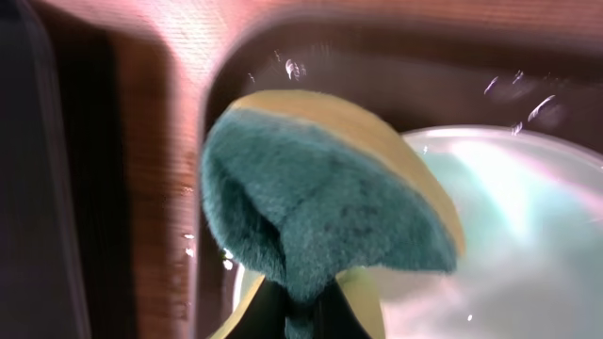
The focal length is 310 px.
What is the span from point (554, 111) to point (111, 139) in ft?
0.65

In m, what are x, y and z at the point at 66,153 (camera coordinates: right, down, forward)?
(-0.100, -0.007, 0.128)

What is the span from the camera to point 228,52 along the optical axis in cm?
13.3

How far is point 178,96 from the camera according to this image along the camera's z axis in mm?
144

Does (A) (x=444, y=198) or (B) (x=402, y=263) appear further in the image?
(A) (x=444, y=198)

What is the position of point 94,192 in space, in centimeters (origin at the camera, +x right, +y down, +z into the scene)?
(-10.0, 1.1, 14.6)

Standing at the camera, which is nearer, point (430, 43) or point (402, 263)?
point (402, 263)

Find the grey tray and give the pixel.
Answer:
[528, 104]

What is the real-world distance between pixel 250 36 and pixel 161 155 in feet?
0.24

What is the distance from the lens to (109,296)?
0.16 m

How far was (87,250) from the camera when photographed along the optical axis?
143 millimetres

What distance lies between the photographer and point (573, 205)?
126mm

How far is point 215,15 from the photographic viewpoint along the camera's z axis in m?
0.13

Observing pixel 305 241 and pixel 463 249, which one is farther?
pixel 463 249

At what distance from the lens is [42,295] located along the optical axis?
0.18 m

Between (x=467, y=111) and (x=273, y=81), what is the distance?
0.08m

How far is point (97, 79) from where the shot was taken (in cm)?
14.1

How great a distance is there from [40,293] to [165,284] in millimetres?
83
